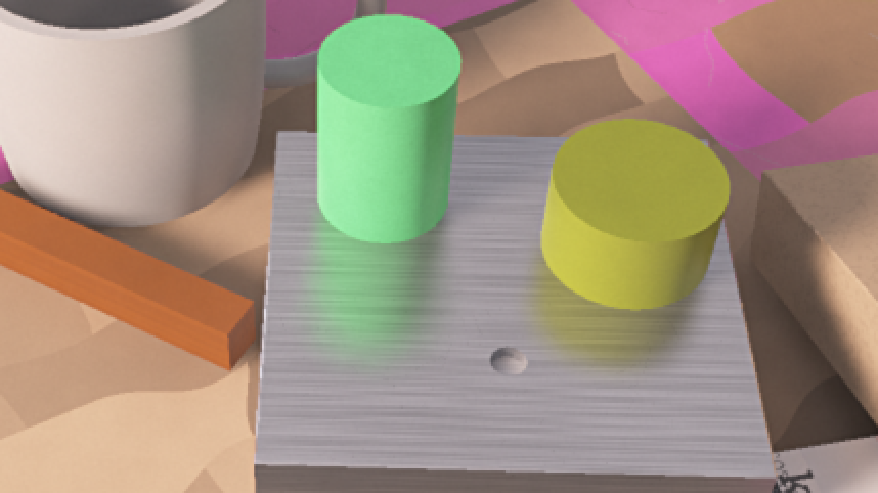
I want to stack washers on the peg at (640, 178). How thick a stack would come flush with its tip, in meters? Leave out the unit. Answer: 0.026
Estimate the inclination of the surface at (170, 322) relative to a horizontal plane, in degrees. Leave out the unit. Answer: 89
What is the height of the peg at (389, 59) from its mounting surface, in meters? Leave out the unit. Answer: 0.049
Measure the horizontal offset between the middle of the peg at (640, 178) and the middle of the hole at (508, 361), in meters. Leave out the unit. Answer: 0.053
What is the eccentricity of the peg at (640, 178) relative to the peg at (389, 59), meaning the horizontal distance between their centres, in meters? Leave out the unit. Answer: 0.068
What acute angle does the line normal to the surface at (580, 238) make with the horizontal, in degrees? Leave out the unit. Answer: 0
